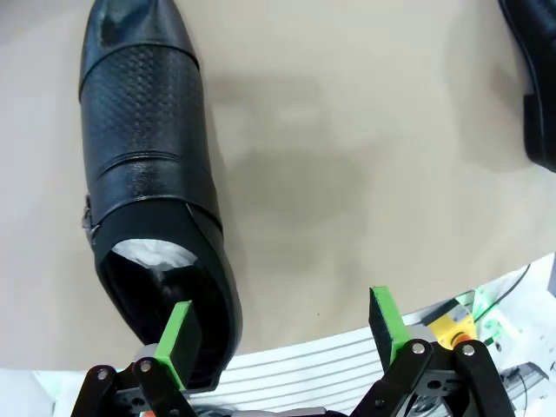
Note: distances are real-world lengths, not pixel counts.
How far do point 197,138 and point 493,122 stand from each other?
0.855 ft

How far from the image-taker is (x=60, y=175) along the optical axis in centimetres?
20.7

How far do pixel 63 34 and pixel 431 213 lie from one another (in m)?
0.343

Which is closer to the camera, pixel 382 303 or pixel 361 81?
pixel 382 303

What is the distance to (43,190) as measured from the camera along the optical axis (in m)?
0.208

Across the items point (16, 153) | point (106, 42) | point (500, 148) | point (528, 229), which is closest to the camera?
point (106, 42)

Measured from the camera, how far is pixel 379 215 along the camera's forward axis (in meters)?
0.252

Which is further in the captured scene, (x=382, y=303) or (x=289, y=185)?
(x=289, y=185)

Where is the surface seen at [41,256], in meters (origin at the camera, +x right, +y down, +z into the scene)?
(-0.213, 0.038, 0.224)

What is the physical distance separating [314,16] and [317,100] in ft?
0.213

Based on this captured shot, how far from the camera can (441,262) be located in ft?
0.913

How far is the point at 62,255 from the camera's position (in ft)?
0.743

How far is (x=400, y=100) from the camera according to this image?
0.225 m

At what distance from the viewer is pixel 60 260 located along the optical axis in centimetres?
22.7

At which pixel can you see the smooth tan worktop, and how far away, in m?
(347, 130), 0.228 m

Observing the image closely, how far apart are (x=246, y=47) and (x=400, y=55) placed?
119 mm

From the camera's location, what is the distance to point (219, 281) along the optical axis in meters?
0.154

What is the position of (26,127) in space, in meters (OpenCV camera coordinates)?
(-0.205, -0.070, 0.189)
